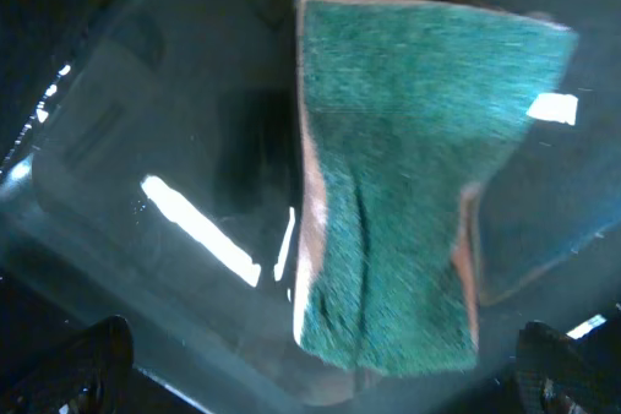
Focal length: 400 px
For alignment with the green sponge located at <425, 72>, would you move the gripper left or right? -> The answer is right.
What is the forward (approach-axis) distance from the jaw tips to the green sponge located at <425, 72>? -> It's 34 millimetres.
